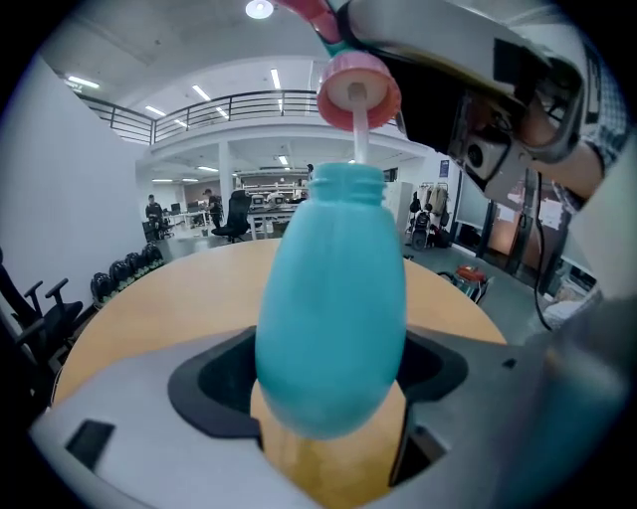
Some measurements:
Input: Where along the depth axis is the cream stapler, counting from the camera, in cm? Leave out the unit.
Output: No cream stapler visible
